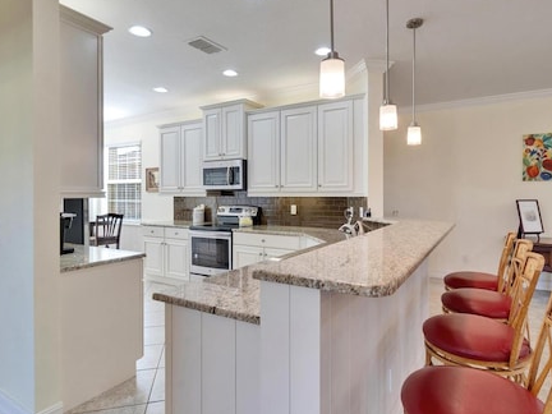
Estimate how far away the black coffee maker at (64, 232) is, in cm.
249.0
